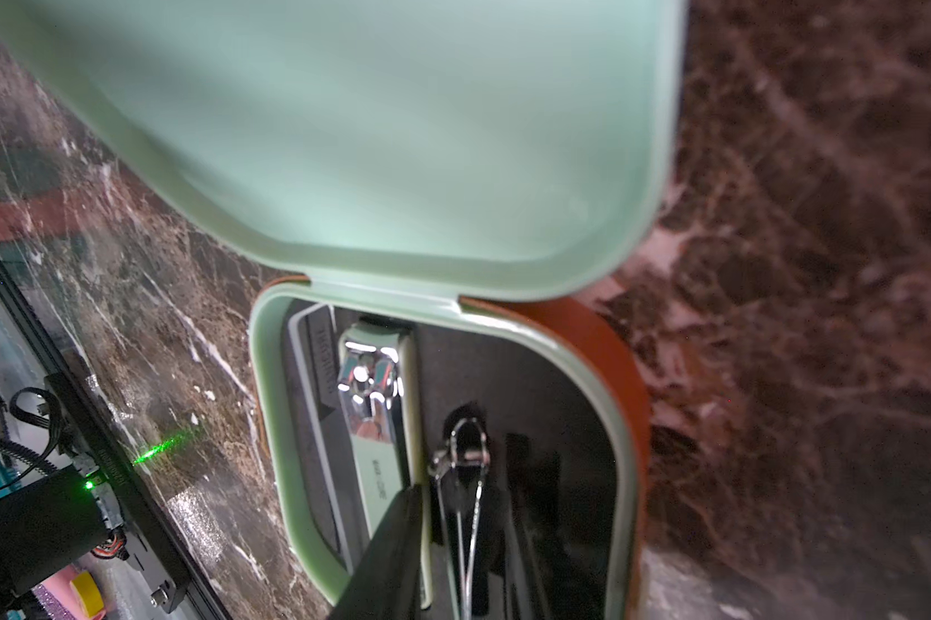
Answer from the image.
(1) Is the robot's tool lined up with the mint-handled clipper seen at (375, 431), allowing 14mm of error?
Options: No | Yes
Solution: No
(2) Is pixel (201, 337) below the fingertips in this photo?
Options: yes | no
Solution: no
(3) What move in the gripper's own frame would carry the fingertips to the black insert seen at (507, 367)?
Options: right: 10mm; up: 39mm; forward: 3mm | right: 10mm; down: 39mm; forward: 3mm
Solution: right: 10mm; up: 39mm; forward: 3mm
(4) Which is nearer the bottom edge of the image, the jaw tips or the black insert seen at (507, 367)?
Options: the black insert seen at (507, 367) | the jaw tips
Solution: the jaw tips
